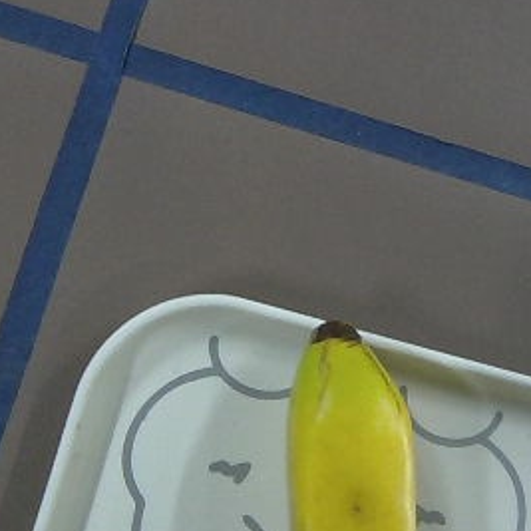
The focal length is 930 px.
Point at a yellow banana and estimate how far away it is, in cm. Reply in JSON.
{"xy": [351, 464], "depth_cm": 21.8}
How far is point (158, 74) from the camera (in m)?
0.26
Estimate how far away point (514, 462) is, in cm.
26.6
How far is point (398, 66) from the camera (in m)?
0.28
